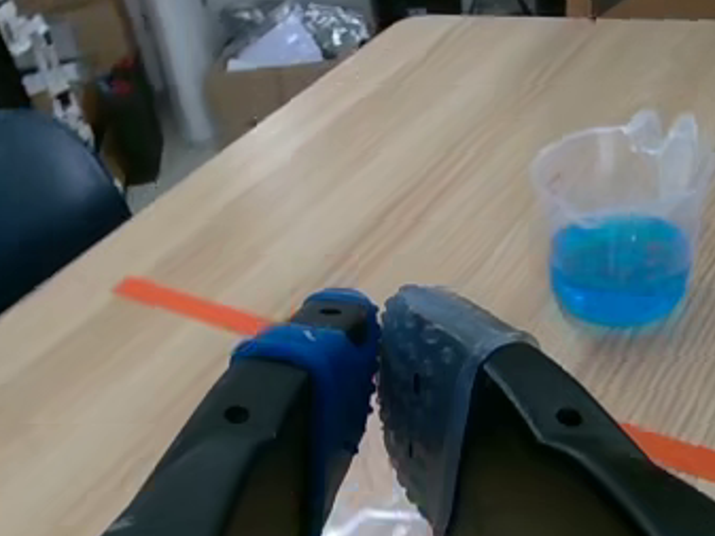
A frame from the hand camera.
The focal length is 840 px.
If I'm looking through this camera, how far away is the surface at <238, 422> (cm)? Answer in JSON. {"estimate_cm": 9.0}
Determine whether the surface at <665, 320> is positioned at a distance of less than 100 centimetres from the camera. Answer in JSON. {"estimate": true}
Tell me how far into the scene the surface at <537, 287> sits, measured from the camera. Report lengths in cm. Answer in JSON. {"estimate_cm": 53.2}
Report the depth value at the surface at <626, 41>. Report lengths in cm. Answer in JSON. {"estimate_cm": 82.9}
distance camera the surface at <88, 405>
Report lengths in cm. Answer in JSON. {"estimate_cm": 50.2}
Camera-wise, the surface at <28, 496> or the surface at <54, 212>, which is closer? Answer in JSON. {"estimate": "surface at <28, 496>"}
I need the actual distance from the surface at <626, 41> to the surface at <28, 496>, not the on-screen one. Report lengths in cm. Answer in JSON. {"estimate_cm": 67.5}
